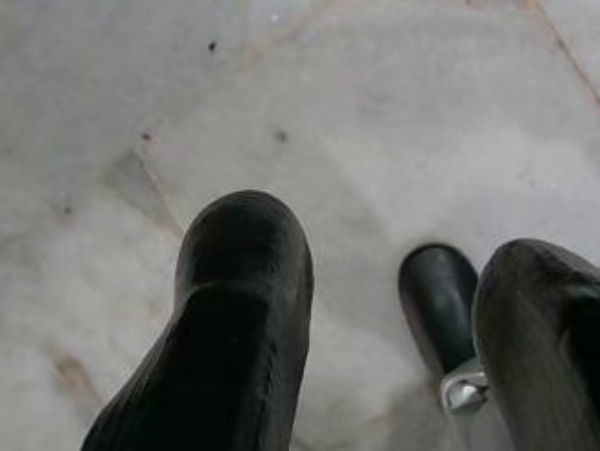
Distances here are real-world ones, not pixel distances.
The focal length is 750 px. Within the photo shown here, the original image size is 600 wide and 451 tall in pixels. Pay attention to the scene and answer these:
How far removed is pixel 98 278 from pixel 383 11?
1.080 ft

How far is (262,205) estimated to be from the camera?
0.106 m

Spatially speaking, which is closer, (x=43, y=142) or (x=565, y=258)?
(x=565, y=258)

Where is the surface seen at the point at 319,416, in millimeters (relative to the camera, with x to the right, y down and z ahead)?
(17, 165, 649)

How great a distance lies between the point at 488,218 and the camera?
0.612 m

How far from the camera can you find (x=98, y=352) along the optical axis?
0.667 metres

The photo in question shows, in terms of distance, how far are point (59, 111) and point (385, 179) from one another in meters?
0.278

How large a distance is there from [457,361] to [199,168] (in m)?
0.263

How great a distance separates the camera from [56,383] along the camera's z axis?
26.61 inches

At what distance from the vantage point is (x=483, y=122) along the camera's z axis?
0.602m

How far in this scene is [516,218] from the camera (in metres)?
0.609

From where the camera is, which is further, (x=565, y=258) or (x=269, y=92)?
(x=269, y=92)

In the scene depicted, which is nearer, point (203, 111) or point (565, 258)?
point (565, 258)

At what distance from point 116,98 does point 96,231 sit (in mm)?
114

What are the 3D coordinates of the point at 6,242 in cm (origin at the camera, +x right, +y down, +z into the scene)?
(-25.2, 1.4, 66.1)

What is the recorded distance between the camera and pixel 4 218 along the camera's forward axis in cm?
65.8

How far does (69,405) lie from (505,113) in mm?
454

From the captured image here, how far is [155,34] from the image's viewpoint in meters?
0.621

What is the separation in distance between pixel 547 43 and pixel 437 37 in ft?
0.290

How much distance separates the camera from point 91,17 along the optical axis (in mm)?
625

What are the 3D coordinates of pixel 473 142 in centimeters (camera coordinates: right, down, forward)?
(14.2, -6.7, 60.5)
